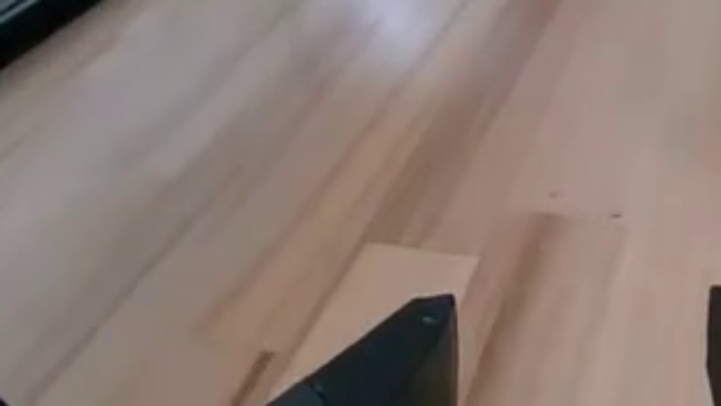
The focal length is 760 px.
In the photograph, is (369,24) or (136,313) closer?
(136,313)

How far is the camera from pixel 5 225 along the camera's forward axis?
0.325 metres

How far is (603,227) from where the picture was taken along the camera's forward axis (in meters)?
0.247

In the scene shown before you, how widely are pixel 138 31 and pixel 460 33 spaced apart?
0.182 metres

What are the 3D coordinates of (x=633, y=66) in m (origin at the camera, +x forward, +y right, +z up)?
(0.317, 0.120, 0.060)

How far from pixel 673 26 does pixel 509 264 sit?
168mm

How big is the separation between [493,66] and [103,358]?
19.5 cm

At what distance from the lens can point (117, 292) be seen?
279 mm

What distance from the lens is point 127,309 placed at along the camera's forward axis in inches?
10.69

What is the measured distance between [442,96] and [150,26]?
19.5cm

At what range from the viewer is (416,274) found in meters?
0.251

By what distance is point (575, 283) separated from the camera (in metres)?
0.232

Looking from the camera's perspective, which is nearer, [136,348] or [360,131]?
[136,348]

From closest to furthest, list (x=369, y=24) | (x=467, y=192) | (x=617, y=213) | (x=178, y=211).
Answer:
(x=617, y=213), (x=467, y=192), (x=178, y=211), (x=369, y=24)

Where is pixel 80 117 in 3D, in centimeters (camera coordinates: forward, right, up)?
(38.0, -12.5, 3.9)

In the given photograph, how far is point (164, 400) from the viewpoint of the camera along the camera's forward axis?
0.779 ft

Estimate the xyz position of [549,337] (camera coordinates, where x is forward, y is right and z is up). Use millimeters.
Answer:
(219, 56, -40)

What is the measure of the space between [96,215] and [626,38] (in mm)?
236

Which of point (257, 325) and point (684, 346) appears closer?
point (684, 346)

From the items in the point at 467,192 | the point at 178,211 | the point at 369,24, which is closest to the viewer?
the point at 467,192

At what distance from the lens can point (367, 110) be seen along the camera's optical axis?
33.2 cm

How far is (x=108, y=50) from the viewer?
43.0 cm

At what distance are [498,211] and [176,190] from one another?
0.130 meters
